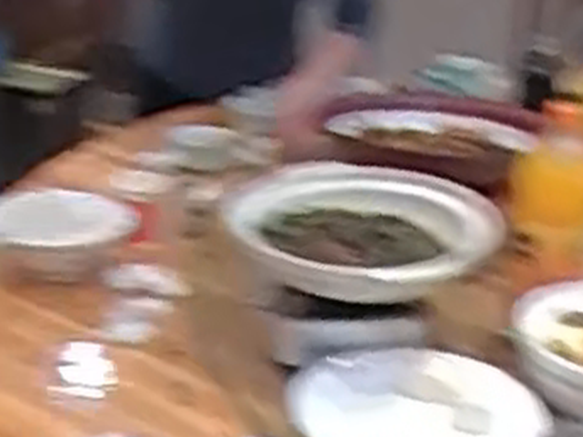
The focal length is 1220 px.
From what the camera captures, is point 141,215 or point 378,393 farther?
point 141,215

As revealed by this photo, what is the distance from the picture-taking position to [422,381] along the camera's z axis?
127.6 cm

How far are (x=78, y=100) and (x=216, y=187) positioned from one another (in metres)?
0.585

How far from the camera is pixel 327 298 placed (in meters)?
1.289

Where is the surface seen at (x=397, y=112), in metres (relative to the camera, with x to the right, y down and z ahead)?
(0.158, -0.158, 1.815)

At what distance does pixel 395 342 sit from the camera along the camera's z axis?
1312mm

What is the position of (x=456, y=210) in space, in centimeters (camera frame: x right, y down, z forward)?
(19.5, -0.9, 143.6)

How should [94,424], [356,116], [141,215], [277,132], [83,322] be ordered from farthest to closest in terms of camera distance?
1. [277,132]
2. [356,116]
3. [141,215]
4. [83,322]
5. [94,424]

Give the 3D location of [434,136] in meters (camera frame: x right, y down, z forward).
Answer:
(0.206, -0.118, 1.750)

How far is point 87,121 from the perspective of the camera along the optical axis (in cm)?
234.6

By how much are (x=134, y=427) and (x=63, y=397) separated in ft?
0.357

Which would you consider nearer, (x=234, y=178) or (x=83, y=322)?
(x=83, y=322)

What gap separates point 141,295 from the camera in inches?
57.63

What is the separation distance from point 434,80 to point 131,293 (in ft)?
3.707

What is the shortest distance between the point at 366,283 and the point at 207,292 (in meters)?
0.318

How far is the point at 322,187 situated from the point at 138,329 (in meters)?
0.273

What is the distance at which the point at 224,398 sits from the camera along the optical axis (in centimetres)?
127.1

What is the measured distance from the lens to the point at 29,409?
1.227 meters

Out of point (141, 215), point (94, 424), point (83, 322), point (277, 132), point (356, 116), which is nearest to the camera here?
point (94, 424)

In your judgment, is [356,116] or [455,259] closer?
[455,259]

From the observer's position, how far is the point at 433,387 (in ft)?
4.161

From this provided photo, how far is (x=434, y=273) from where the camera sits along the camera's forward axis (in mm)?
1259

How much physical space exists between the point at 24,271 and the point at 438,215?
1.657ft
